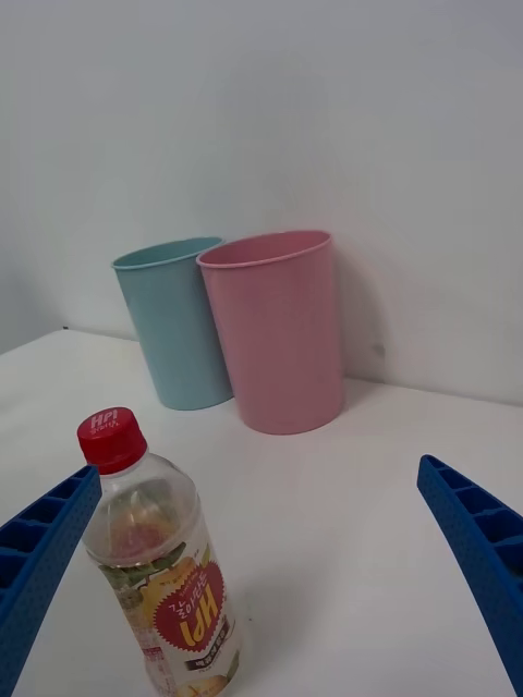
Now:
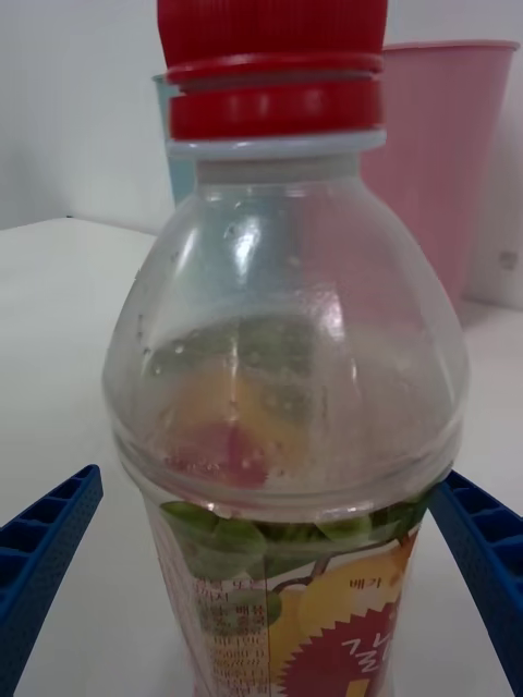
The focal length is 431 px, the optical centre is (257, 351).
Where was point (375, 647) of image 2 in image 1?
[181, 607]
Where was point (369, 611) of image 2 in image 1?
[172, 593]
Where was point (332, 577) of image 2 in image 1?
[153, 582]
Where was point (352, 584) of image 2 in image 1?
[160, 584]
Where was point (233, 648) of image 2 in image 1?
[132, 613]
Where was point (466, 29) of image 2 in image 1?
[314, 210]
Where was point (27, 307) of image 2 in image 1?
[40, 426]
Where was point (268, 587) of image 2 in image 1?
[135, 588]
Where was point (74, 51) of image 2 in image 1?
[56, 212]
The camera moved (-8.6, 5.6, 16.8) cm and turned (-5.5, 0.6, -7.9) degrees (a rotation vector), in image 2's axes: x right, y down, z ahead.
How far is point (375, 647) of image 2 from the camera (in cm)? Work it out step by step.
In image 1: (181, 607)
Lens distortion: too large to triangulate
Estimated depth ~ 8.3 cm
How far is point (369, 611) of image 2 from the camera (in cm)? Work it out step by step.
In image 1: (172, 593)
Lens distortion: small
Corrected for the turn = (172, 593) rotated by (5.5, -0.6, 7.9) degrees = (143, 528)
Shift in x = 143 - 369 = -226 px
Pixels from centre = 143 - 257 = -114 px
Depth = (focal length * move right - pixels from centre * move ahead) / shift = (431 * (-8.6) - (-114) * 16.8) / (-226) = (-3706.6 - (-1915.2)) / (-226) = -1791.4 / (-226) = 7.9 cm
